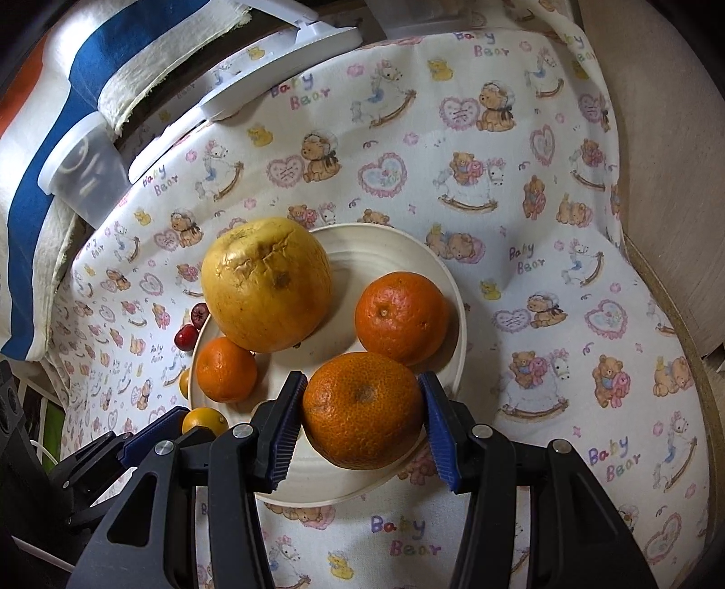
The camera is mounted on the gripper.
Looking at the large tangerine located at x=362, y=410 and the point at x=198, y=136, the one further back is the point at x=198, y=136.
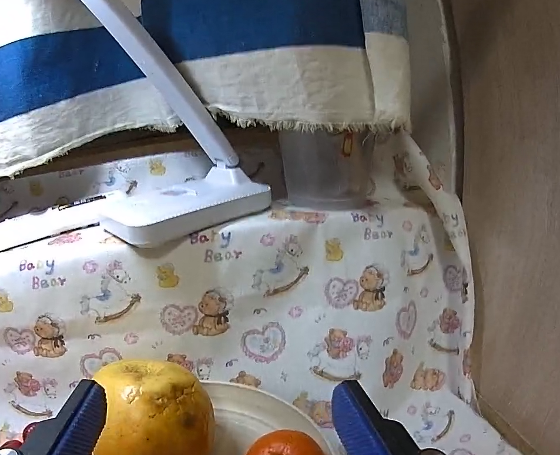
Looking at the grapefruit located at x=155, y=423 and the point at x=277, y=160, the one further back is the point at x=277, y=160.
